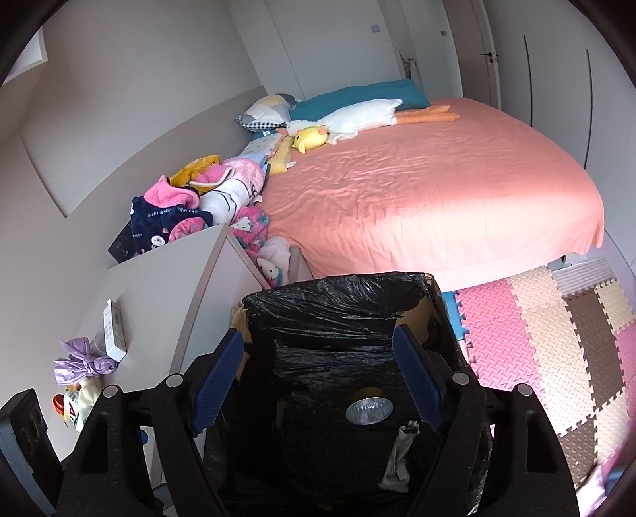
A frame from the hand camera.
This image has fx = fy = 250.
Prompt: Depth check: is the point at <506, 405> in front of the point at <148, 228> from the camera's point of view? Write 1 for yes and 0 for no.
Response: 1

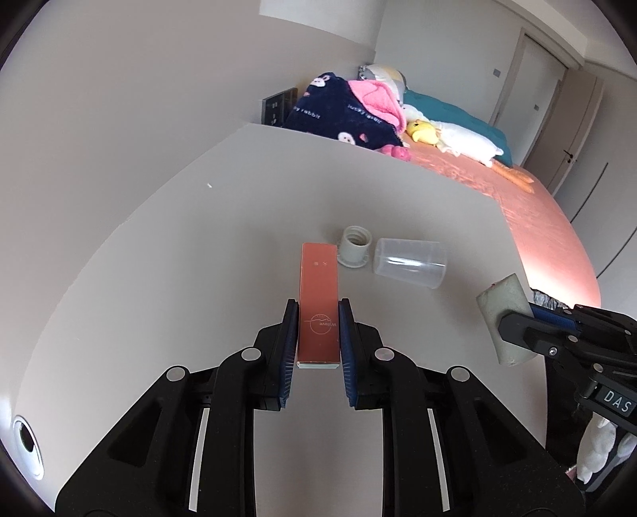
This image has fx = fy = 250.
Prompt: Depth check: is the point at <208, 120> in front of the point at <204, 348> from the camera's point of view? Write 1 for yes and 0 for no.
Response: 0

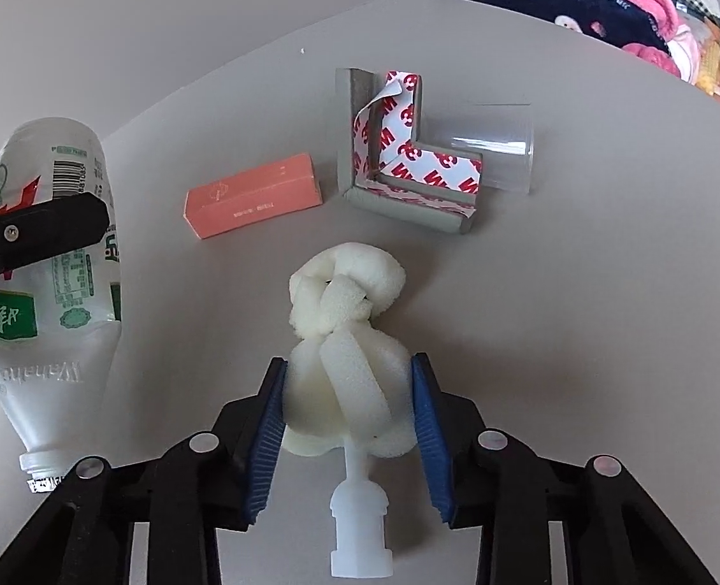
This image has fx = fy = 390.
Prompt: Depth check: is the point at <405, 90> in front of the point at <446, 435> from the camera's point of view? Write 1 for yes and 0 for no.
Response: 0

